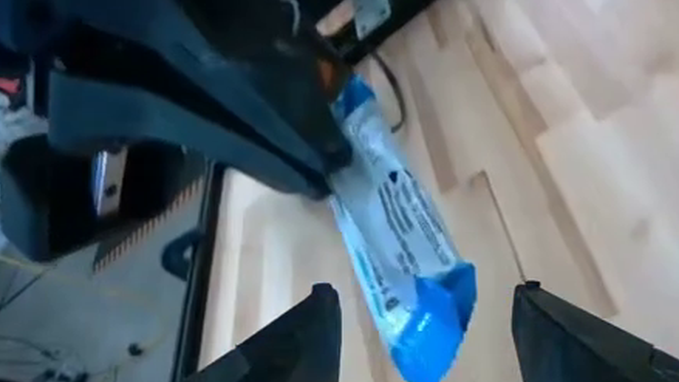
how much left or right till im lined up with the blue-and-white candy at pixel column 402, row 237
Report lengths in mm. Roughly is fine.
Answer:
6 to the left
Along the gripper's forward direction, how far do the fingertips have left to the blue-and-white candy at pixel column 402, row 237? Report lengths in mm. Roughly is fine. Digits only.
Answer:
10
Up or down from the gripper's aim in the wrist cam: how far to the blue-and-white candy at pixel column 402, row 237? Report lengths in mm. Roughly is fine.
Answer:
12 up
